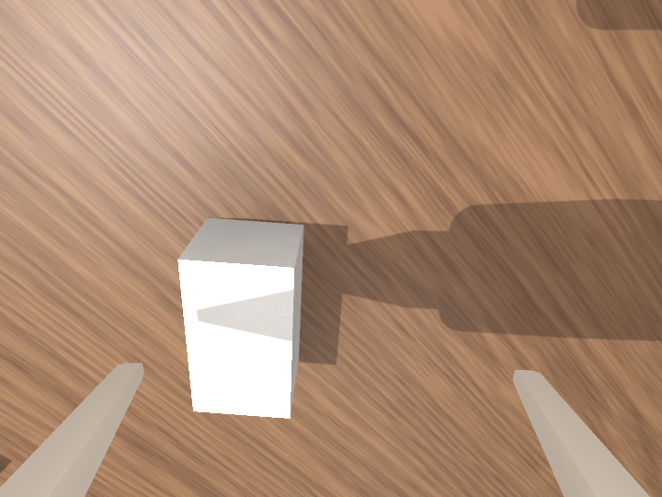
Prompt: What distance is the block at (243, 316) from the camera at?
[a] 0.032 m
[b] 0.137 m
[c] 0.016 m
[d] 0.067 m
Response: b

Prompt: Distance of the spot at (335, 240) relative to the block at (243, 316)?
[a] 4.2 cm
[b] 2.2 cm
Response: a

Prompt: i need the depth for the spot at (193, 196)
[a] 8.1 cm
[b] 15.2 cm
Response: b

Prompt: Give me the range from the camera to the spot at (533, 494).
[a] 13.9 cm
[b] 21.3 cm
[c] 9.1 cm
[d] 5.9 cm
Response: b

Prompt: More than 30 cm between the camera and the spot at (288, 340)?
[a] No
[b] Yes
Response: a

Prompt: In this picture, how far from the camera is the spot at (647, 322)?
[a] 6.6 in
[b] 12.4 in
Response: a

